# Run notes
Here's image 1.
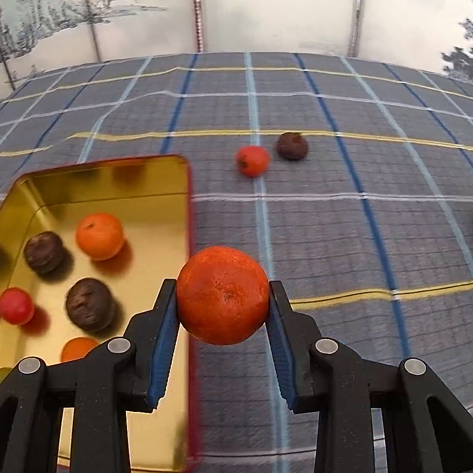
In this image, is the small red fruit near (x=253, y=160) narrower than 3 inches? Yes.
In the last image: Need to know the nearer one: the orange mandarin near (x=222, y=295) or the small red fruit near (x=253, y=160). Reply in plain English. The orange mandarin.
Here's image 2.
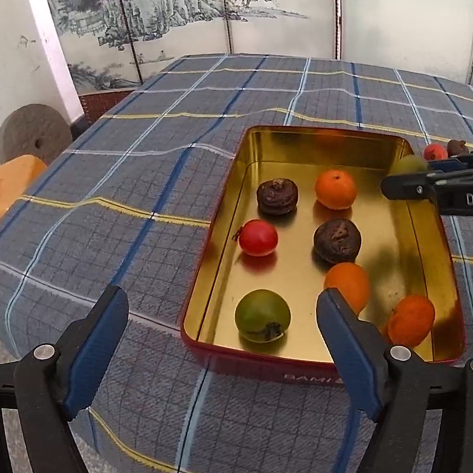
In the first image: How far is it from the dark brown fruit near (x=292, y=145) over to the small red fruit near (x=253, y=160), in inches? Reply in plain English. Roughly 2.1 inches in a straight line.
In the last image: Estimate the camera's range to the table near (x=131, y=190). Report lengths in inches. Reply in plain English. Around 12.8 inches.
